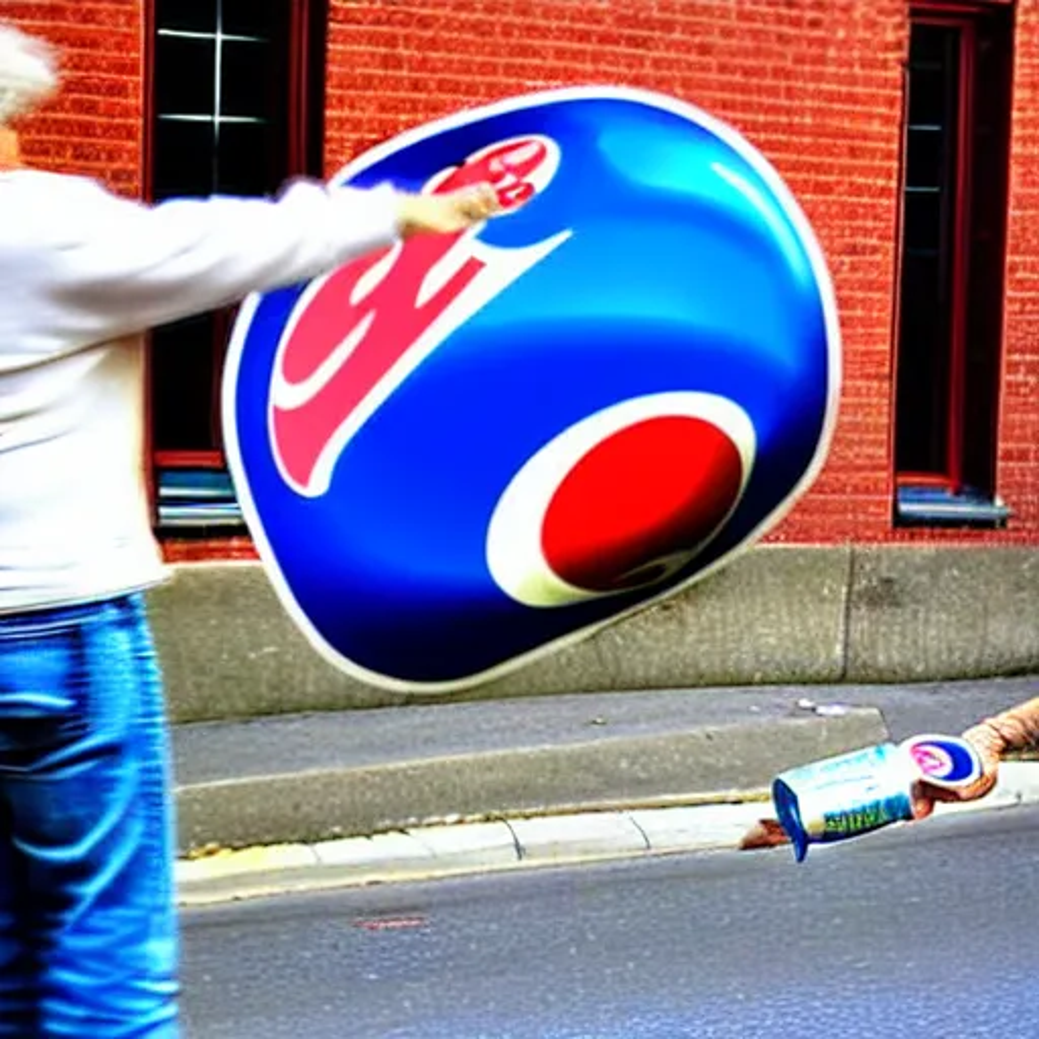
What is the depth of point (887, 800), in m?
3.072
